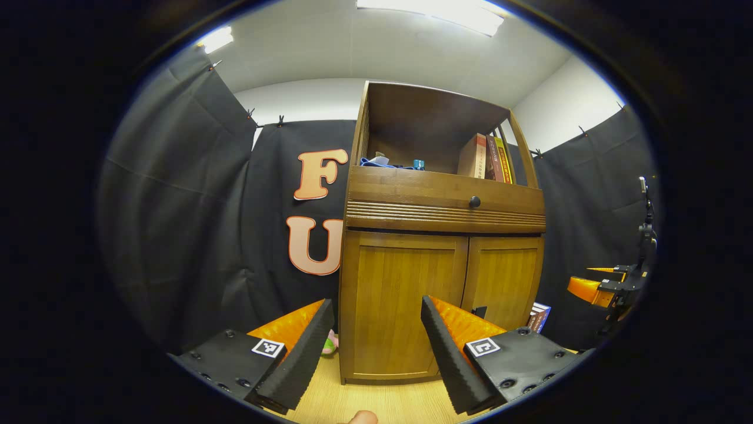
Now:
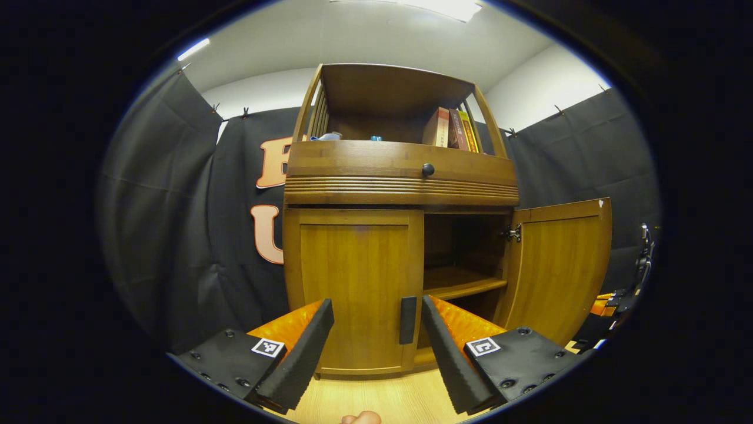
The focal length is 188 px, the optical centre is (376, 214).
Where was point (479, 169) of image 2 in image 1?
[515, 200]
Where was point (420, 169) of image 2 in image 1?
[468, 201]
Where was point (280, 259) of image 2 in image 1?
[315, 270]
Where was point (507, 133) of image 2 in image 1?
[533, 154]
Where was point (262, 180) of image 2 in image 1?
[299, 192]
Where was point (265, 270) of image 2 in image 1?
[295, 279]
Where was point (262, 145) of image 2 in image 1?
[300, 156]
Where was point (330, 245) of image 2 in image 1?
[387, 265]
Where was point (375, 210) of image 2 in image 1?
[428, 236]
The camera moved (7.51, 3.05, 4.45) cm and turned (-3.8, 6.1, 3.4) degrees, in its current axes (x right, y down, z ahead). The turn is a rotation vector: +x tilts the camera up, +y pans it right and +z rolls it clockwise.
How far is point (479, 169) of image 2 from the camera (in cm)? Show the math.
In image 1: (515, 200)
Lens distortion: too large to triangulate
Depth: about 39.2 cm
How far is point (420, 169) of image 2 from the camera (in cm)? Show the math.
In image 1: (468, 201)
Lens distortion: too large to triangulate
Depth: about 37.4 cm
